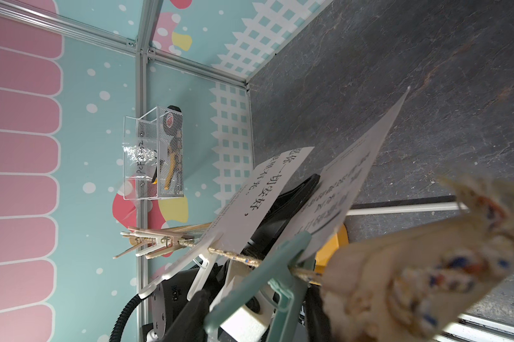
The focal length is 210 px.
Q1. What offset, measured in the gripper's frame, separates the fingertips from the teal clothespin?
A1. right: 0.7 cm / up: 1.7 cm / forward: 0.3 cm

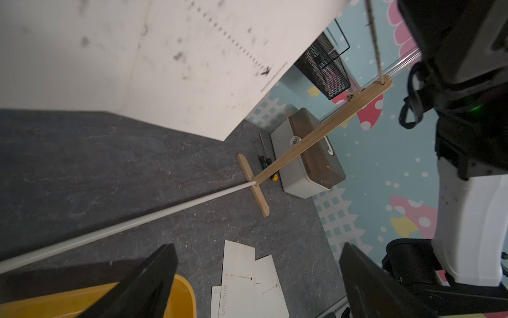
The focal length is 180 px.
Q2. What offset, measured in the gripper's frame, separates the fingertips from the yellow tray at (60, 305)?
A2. left: 22.4 cm / down: 14.8 cm / forward: 4.6 cm

